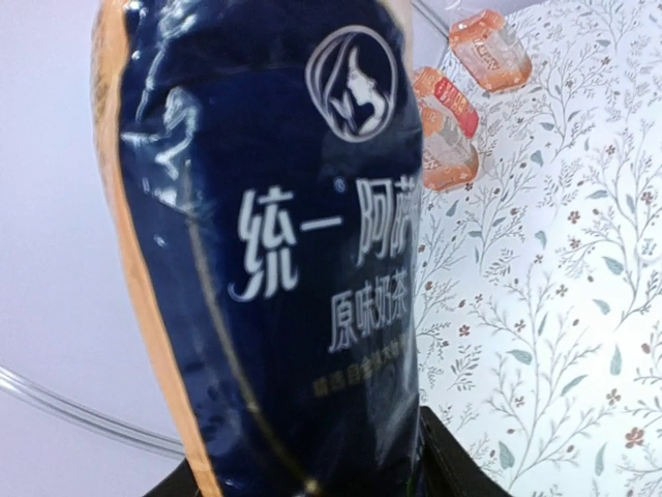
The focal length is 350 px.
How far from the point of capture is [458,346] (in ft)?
1.352

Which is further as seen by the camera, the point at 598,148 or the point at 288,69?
the point at 598,148

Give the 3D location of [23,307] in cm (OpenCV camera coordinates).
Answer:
(-53.0, 11.0, 44.9)

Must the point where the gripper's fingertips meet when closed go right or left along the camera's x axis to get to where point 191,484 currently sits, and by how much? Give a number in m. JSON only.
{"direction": "left", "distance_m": 0.025}

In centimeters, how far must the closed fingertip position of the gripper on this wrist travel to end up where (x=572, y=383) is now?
31.1

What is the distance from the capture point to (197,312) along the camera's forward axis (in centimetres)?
4.5

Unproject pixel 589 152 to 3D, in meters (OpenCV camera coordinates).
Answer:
(0.338, -0.118, 0.360)

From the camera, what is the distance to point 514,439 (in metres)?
0.291

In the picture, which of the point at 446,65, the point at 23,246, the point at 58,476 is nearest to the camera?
the point at 58,476

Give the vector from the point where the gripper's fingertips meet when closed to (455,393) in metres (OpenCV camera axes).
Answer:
(0.153, 0.128, 0.286)

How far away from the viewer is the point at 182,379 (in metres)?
0.046

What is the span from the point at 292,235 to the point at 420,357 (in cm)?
45.5

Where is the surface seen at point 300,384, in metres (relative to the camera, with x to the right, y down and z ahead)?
(-0.004, 0.021, 0.049)

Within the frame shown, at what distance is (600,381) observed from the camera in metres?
0.247

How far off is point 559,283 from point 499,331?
0.091 m

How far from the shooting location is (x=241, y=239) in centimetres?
4.4

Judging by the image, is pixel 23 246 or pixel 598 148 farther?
pixel 23 246

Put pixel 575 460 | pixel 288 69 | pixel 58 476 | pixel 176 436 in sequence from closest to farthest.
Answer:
1. pixel 288 69
2. pixel 575 460
3. pixel 58 476
4. pixel 176 436

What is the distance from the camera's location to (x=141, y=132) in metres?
0.042

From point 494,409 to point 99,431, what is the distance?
25.39 inches

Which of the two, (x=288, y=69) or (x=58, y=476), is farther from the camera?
(x=58, y=476)

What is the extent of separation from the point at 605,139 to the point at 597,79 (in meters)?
0.122

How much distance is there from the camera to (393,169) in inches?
2.16

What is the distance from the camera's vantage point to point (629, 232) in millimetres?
281

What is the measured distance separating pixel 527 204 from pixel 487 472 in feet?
1.096

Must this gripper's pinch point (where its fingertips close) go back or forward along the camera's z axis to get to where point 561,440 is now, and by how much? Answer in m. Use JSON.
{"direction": "forward", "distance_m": 0.157}

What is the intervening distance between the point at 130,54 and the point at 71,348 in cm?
65.7
